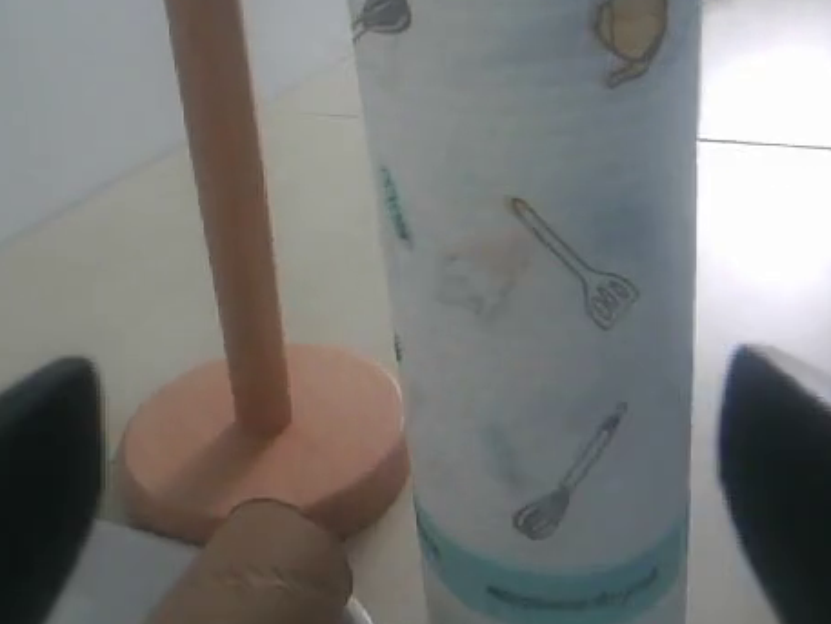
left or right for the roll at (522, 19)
right

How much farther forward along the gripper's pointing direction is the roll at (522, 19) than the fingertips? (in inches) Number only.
3.0

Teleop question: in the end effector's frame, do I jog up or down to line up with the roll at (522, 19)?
up

